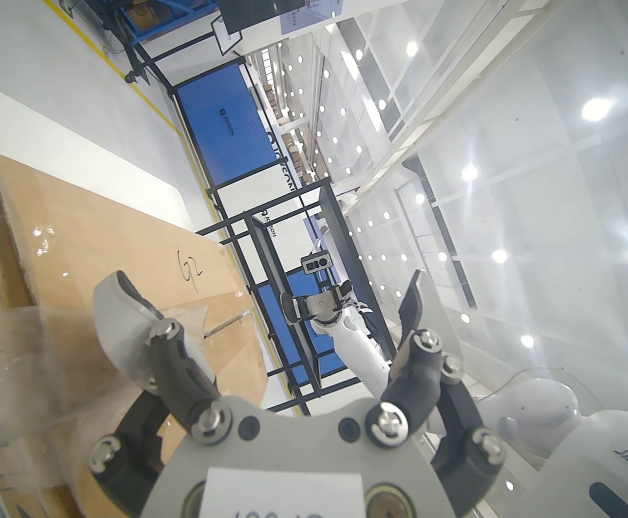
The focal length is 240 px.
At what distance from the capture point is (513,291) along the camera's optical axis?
14.203 feet

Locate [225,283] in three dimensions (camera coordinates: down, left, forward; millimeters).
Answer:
(29, 104, 328)

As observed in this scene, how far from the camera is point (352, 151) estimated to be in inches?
223.36

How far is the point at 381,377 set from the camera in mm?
563

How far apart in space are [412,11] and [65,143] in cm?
521.2

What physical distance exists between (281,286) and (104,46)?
258.3 cm

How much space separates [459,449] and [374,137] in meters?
5.91

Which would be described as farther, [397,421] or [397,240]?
[397,240]

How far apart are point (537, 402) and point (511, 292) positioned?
541.0 cm

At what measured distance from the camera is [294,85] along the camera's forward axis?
17.228 feet

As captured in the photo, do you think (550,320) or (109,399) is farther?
(550,320)

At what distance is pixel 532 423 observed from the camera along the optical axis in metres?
0.39

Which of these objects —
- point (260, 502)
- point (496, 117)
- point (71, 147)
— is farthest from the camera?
point (496, 117)

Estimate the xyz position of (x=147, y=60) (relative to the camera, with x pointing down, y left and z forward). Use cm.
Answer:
(-227.2, 170.2, 243.8)

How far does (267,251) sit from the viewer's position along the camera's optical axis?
1.03 meters

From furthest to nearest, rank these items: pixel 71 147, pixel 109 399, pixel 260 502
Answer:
pixel 71 147
pixel 109 399
pixel 260 502

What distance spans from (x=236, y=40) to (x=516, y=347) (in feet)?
22.47

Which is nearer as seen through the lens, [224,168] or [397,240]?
[224,168]

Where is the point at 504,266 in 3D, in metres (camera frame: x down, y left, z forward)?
(0.063, -3.957, 4.387)

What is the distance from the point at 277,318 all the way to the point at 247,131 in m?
2.46

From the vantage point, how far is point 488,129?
155.16 inches

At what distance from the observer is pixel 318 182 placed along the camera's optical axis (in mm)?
903

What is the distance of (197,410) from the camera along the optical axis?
2.58 inches
